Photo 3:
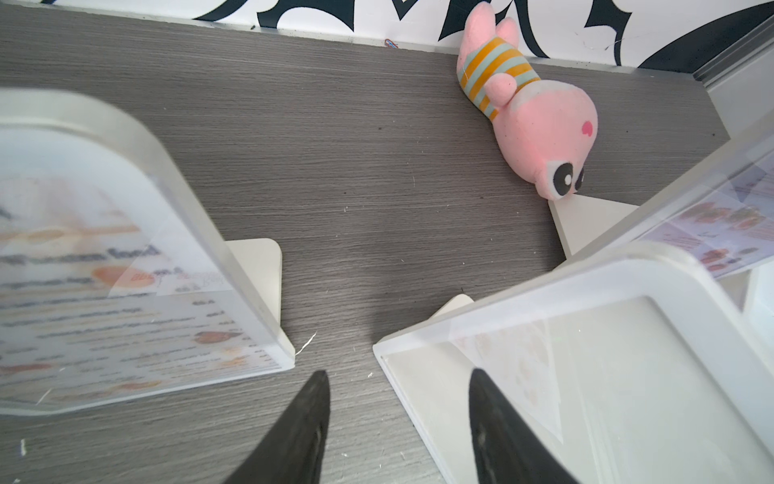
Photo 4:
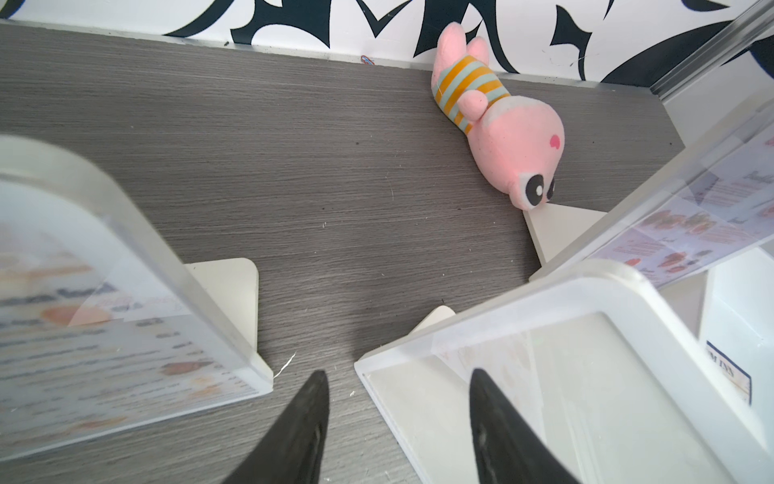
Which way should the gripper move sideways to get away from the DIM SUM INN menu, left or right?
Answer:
Right.
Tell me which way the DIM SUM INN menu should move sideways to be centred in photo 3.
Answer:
Right.
